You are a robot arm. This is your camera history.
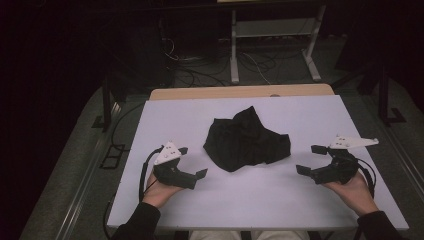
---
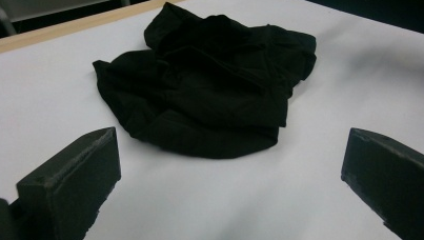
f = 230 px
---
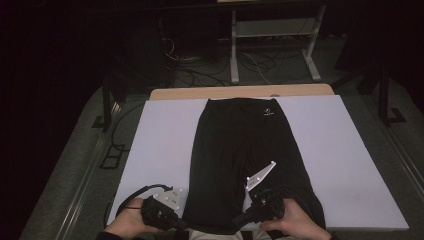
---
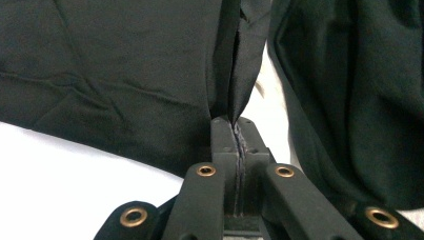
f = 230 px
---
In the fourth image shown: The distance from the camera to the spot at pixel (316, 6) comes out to 22.6cm.
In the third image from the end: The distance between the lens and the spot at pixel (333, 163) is 21.4cm.
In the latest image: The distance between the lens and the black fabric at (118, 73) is 16.2cm.
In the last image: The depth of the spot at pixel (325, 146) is 24.9cm.
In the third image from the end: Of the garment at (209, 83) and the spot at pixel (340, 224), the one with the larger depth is the garment at (209, 83).
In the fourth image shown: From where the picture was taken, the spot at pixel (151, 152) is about 15.5cm away.
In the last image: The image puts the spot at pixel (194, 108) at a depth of 15.6cm.
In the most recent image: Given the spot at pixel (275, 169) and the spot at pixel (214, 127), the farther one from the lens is the spot at pixel (214, 127).
